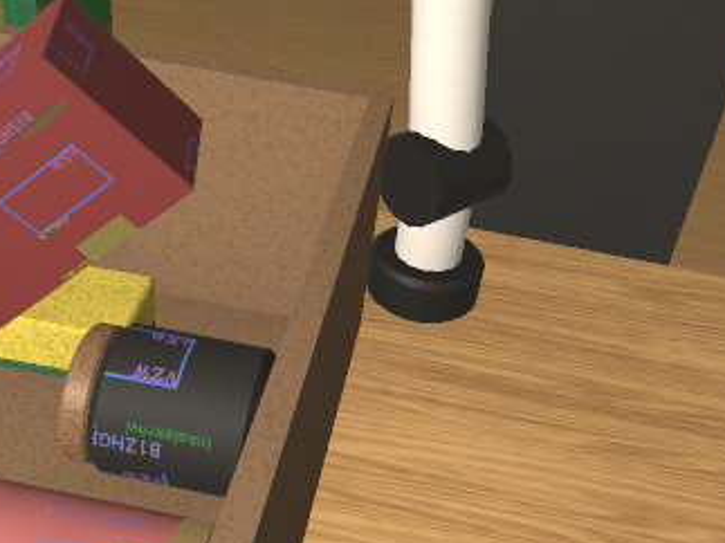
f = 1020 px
line length the box at <25, 176> to pixel <492, 212>: 1479 millimetres
farther of the box at <25, 176> and pixel <661, 68>: Pixel <661, 68>
estimated depth of the jar at <162, 405>: 499 millimetres
farther-by pixel <492, 212> vs pixel <97, 286>: 1297 millimetres
